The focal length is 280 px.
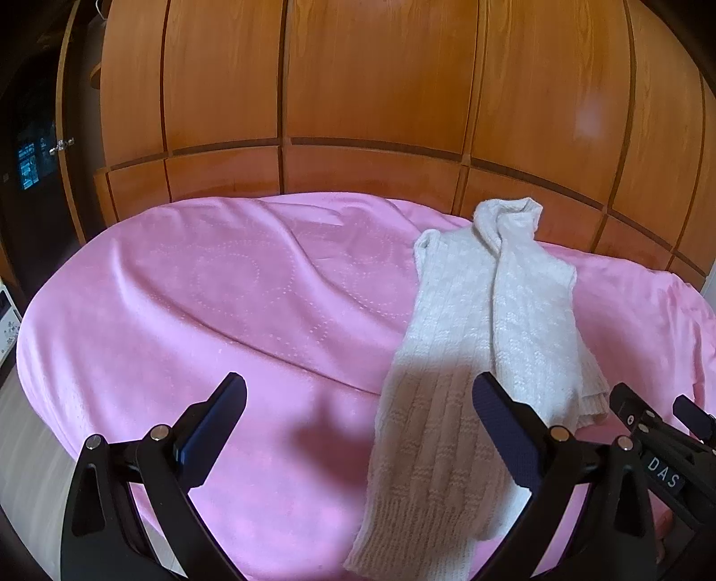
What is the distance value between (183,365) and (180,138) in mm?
675

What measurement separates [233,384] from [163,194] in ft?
2.847

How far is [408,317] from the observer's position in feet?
1.032

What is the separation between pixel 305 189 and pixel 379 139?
0.680ft

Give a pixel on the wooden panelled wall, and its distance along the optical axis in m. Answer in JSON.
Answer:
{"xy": [367, 89], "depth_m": 0.434}

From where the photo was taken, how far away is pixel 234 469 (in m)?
0.169

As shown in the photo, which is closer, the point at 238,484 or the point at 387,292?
the point at 238,484

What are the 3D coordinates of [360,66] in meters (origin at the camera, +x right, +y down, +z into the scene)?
(0.008, -0.465, 0.404)

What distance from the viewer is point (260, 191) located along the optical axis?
2.016 feet

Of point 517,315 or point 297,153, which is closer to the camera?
point 517,315

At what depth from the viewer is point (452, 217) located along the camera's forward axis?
1.767ft

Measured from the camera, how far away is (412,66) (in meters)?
0.383

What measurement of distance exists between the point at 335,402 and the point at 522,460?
18.3 cm

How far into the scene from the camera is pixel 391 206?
51.2 centimetres

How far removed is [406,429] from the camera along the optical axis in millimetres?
191

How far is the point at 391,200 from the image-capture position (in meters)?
0.562

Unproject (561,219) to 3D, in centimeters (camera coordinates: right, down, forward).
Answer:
(47.4, -18.4, 48.7)

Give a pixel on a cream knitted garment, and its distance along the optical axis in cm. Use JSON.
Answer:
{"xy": [487, 321], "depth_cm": 26.9}

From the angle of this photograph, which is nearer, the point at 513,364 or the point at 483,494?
the point at 483,494

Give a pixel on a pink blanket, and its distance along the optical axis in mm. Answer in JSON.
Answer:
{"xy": [232, 304], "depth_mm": 310}
